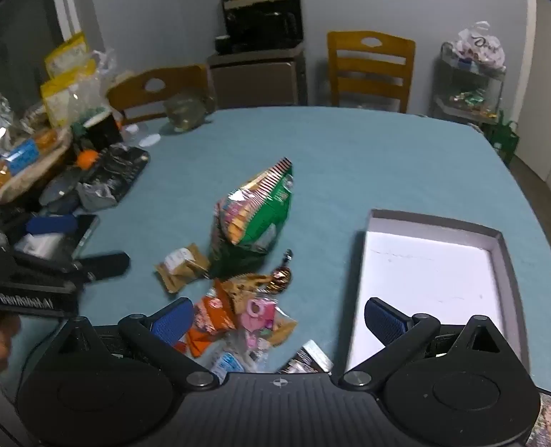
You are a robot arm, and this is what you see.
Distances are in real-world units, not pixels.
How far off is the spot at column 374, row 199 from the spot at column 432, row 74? 1274 millimeters
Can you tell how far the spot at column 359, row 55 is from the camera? 1113 millimeters
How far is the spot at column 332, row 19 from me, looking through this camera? 1034 millimeters
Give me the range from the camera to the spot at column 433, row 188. 372 millimeters
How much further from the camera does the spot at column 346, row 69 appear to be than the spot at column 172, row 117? 527 millimeters
